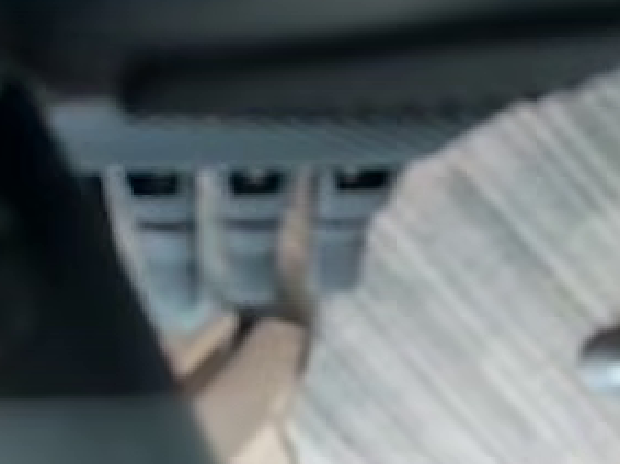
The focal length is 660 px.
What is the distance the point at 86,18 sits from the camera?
0.203ft

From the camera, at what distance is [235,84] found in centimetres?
6.9

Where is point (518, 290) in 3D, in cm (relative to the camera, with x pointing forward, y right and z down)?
(70.5, 21.5, 6.2)

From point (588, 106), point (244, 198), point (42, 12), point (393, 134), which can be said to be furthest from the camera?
point (588, 106)

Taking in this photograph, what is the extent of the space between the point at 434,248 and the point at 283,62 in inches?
25.99

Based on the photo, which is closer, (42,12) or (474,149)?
(42,12)

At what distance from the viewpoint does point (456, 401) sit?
0.763 m

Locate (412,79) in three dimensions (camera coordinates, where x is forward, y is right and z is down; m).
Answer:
(0.071, 0.010, -0.015)

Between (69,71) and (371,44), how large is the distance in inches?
1.18

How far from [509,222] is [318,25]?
65.1 cm

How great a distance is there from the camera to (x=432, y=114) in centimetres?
7.7

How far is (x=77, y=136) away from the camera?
82 mm

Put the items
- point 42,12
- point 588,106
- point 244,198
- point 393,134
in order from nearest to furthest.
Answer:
1. point 42,12
2. point 393,134
3. point 244,198
4. point 588,106

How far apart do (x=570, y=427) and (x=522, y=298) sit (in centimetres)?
16.3

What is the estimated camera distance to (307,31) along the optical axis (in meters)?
0.064

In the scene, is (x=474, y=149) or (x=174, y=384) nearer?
(x=174, y=384)

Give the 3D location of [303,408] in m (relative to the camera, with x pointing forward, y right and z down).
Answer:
(0.833, -0.009, 0.228)

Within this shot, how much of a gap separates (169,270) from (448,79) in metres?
0.097

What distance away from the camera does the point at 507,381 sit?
2.425 feet

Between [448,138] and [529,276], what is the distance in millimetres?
648

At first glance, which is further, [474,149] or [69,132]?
[474,149]

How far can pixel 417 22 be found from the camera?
65mm

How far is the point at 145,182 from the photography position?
134mm
